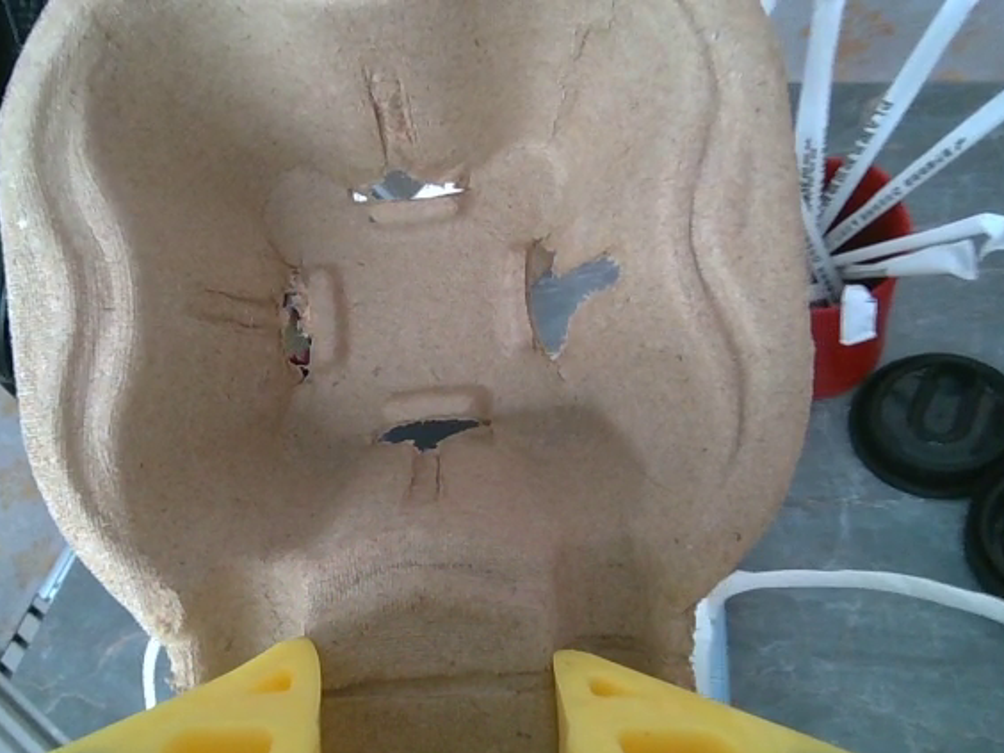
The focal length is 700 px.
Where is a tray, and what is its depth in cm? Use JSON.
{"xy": [406, 356], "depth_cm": 12.2}
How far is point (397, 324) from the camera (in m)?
0.12
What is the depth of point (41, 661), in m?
0.63
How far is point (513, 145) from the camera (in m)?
0.12
